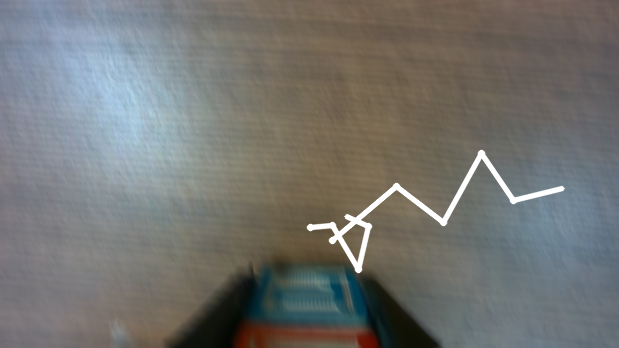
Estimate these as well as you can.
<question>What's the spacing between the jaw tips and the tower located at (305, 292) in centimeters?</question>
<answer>Around 1.0 centimeters, I'd say.</answer>
